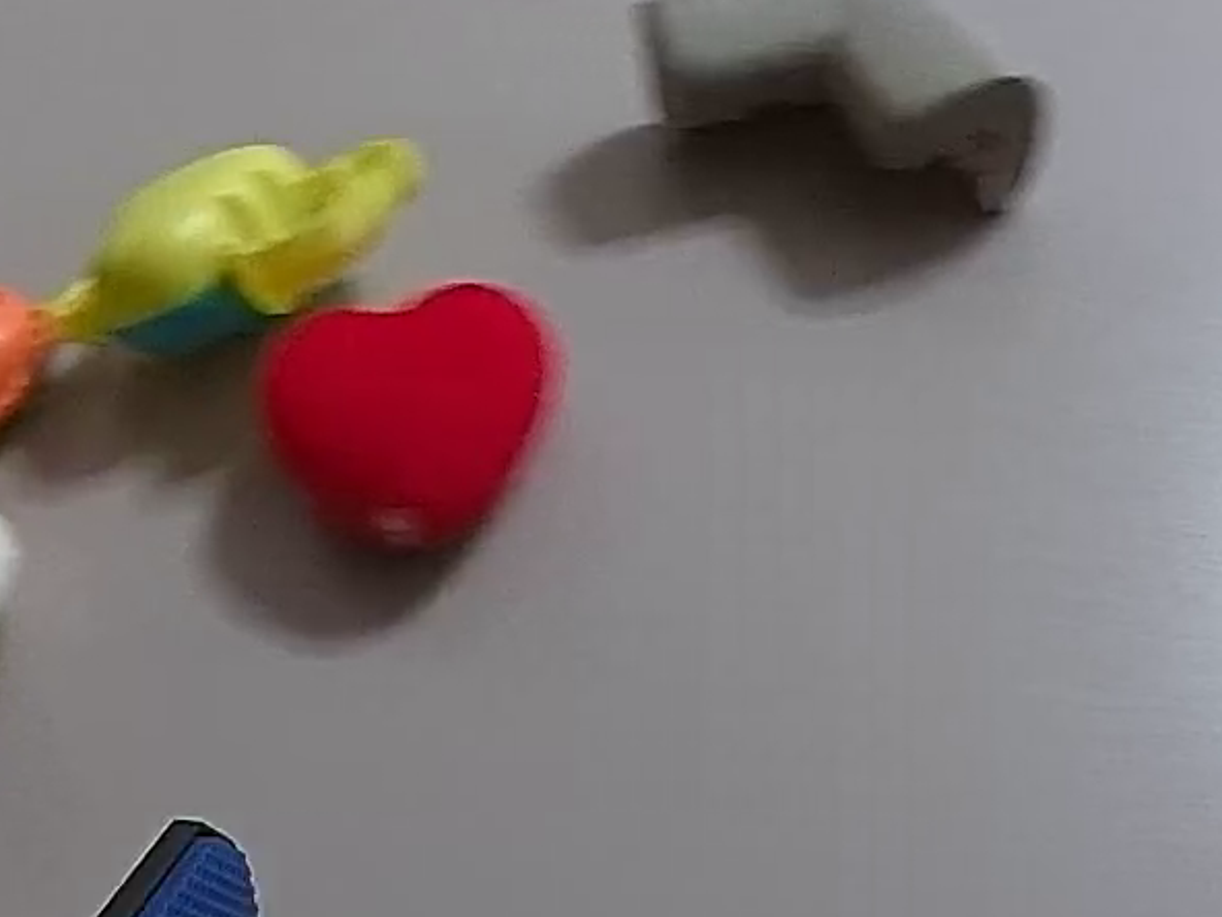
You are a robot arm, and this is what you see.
Q1. To centre the yellow-green toy by extending the frame, which side should I extend, left or right?
(a) left (b) right
A1. a

Q2. In a top-to-bottom list of what's in the photo, would the grey corner guard be placed after the yellow-green toy?
(a) yes (b) no
A2. b

Q3. Which thirds line could the red heart reach without crossing the centre of the frame: left or right?
(a) left (b) right
A3. a

Q4. Is the x-value of the yellow-green toy larger than that of the grey corner guard in the image?
(a) yes (b) no
A4. b

Q5. With the camera turning rightward, would whatever is at the centre of the current view leave the shot later or earlier than the grey corner guard?
(a) earlier (b) later
A5. a

